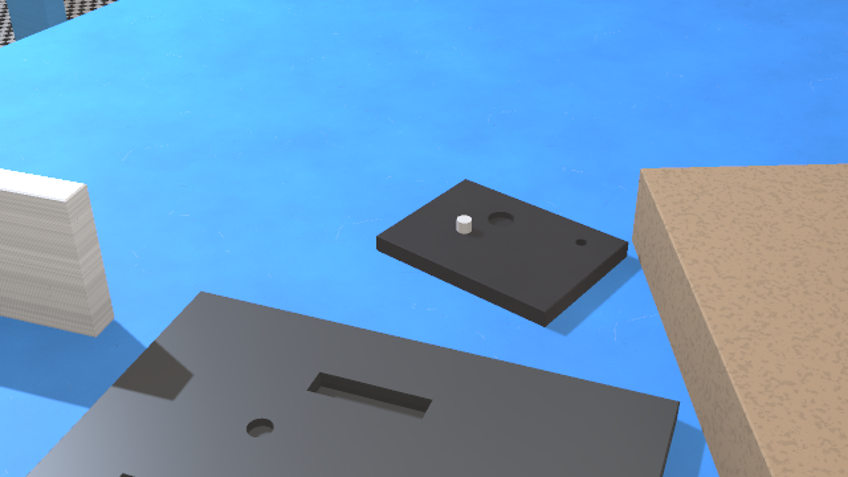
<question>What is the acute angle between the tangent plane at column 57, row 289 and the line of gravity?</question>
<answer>0 degrees</answer>
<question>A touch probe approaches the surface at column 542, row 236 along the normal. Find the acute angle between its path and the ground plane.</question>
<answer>90 degrees</answer>
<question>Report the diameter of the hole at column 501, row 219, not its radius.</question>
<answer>0.6 inches</answer>
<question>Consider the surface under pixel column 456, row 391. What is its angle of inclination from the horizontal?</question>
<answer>0 degrees</answer>
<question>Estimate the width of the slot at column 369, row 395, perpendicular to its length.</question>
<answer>0.5 inches</answer>
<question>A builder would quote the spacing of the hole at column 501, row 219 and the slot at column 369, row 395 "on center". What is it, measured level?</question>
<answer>5.8 inches</answer>
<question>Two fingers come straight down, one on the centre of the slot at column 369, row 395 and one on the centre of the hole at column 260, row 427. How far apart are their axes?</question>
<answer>1.8 inches</answer>
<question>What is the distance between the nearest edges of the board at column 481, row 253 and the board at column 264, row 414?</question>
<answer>1.6 inches</answer>
